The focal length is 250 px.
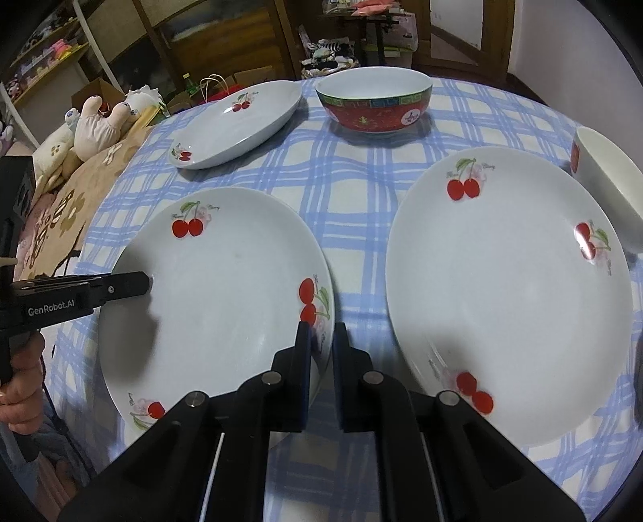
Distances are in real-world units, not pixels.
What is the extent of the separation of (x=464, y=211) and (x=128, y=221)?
13.87 inches

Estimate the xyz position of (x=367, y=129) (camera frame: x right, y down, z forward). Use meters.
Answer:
(0.040, -0.118, 0.188)

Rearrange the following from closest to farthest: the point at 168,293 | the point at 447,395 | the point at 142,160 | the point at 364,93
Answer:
the point at 447,395
the point at 168,293
the point at 364,93
the point at 142,160

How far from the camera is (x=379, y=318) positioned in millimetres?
134

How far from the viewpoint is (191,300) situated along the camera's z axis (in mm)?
170

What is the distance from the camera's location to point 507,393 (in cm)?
9.8

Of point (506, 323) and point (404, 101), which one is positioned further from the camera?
point (404, 101)

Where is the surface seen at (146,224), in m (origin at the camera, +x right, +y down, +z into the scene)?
(-0.147, -0.035, 0.169)

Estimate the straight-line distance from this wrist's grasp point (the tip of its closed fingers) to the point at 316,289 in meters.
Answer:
0.026

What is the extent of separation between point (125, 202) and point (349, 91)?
0.321m

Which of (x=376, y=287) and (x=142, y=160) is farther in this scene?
(x=142, y=160)

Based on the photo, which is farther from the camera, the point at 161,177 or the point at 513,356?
the point at 161,177

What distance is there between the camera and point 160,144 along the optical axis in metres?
0.308

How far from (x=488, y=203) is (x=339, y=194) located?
112mm

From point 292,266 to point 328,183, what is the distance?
74mm

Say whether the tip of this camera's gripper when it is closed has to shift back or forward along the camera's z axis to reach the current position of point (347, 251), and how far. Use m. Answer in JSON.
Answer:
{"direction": "forward", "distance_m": 0.026}

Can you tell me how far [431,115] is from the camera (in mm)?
213

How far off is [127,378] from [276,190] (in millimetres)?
199

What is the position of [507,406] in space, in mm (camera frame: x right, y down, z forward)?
(107, 80, 94)

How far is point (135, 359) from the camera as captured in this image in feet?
0.482

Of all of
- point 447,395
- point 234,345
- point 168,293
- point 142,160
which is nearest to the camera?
point 447,395

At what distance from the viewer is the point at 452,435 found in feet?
0.163

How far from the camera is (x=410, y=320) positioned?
11.5cm

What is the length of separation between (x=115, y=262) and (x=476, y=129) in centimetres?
42.6

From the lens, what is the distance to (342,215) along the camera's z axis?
0.168m

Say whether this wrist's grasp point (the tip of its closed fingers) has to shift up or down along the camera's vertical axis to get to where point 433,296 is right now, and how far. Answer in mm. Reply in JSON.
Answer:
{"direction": "up", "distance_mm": 20}

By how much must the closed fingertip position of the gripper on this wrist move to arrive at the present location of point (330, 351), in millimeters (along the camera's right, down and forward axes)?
(4, 4, -14)
